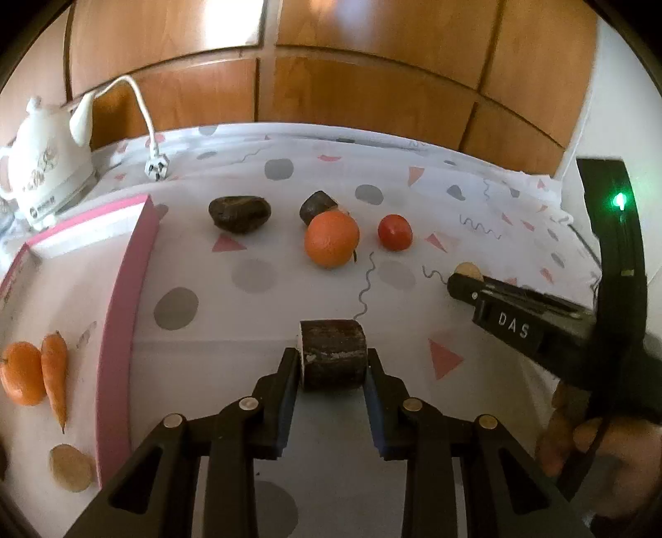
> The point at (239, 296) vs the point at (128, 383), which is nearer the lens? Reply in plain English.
Out of the point at (239, 296) and the point at (128, 383), closest to the camera is the point at (128, 383).
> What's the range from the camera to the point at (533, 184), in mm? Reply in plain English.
From where the picture was taken, the point at (533, 184) is about 396 mm away.
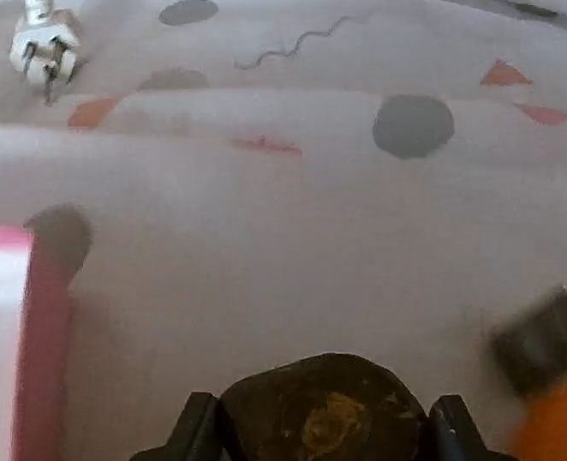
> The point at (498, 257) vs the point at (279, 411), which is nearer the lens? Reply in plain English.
Out of the point at (498, 257) and the point at (279, 411), closest to the camera is the point at (279, 411).
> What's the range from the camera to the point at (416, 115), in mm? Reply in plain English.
From where the picture was taken, the point at (416, 115) is about 187 mm away.
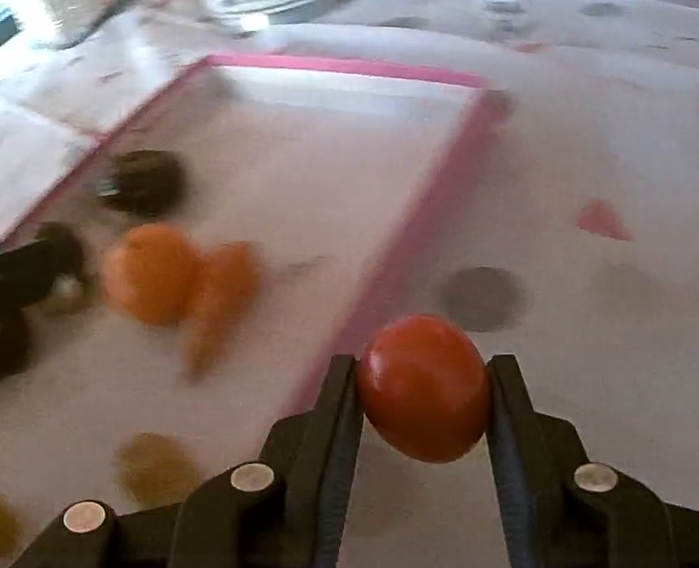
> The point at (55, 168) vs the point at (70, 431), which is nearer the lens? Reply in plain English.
Out of the point at (55, 168) and the point at (70, 431), closest to the camera is the point at (70, 431).
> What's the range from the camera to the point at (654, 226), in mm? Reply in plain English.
From where the picture was taken, the point at (654, 226) is about 206 mm away.
